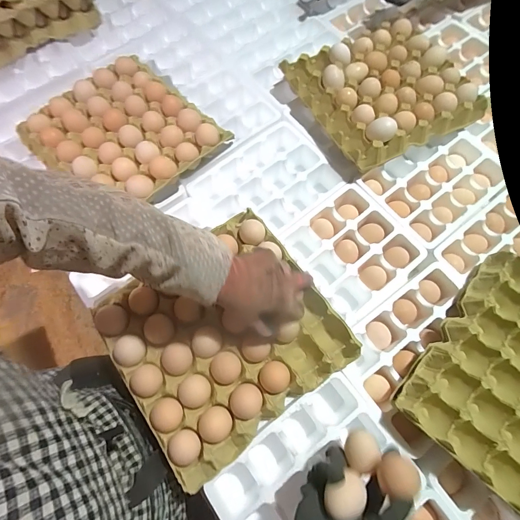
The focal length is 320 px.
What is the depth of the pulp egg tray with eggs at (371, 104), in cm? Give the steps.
Edge pixels: (280, 65), (488, 105)
Physical size ~ 41.2 cm
Apparent size = sqrt((488 - 280)**2 + (105 - 65)**2) = 212 px
Distance = focal length * physical size / apparent size = 320 * 41.2 / 212 = 62.2 cm
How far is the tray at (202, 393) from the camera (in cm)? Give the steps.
Edge pixels: (147, 424), (315, 287)
Physical size ~ 31.0 cm
Apparent size = sqrt((315 - 147)**2 + (424 - 287)**2) = 217 px
Distance = focal length * physical size / apparent size = 320 * 31.0 / 217 = 45.7 cm
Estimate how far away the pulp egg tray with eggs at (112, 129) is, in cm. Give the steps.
Edge pixels: (54, 96), (173, 194)
Physical size ~ 28.3 cm
Apparent size = sqrt((173 - 54)**2 + (194 - 96)**2) = 154 px
Distance = focal length * physical size / apparent size = 320 * 28.3 / 154 = 58.8 cm
